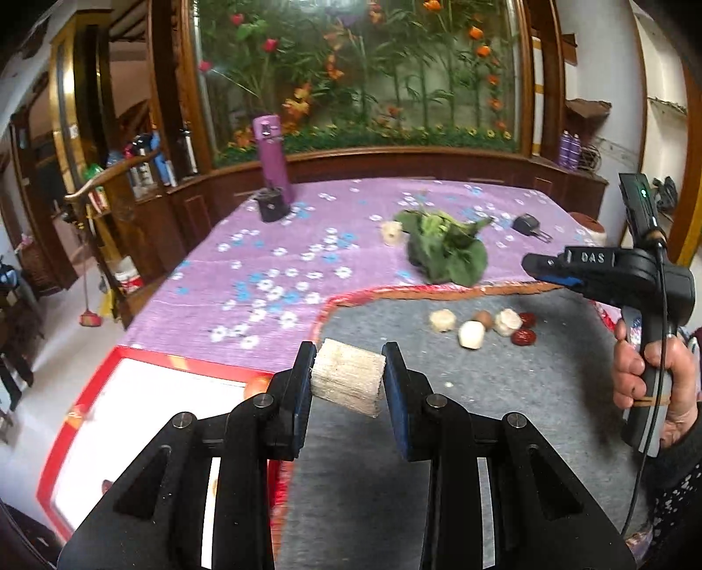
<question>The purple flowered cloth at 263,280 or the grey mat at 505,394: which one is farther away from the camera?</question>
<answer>The purple flowered cloth, it's more distant.</answer>
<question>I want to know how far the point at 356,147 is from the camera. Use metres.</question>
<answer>Approximately 1.269 m.</answer>
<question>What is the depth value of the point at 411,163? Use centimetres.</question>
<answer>It's 126.8 cm away.</answer>
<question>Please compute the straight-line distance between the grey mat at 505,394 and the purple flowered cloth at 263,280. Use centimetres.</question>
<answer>About 34.8 cm apart.</answer>
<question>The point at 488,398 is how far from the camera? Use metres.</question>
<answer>Looks like 0.209 m.</answer>
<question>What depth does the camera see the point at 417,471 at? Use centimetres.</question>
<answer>16.7 cm from the camera.</answer>
